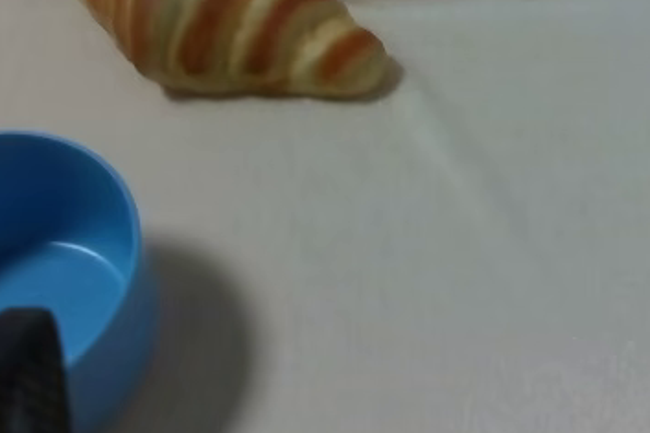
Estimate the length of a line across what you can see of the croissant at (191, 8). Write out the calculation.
Physical size ≈ 11.7 cm
Endpoints: (86, 6), (349, 13)
Size in pixels = sqrt((349 - 86)^2 + (13 - 6)^2) = 263 px
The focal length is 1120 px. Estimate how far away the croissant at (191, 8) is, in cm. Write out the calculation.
Distance from the camera = focal length * physical size / size in pixels = 1120 * 11.7 / 263 = 49.8 cm
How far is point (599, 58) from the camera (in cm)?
50.2
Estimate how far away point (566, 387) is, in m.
0.401
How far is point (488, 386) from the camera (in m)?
0.402
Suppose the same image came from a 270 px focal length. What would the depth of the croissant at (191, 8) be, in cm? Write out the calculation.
Distance from the camera = focal length * physical size / size in pixels = 270 * 11.7 / 263 = 12.0 cm
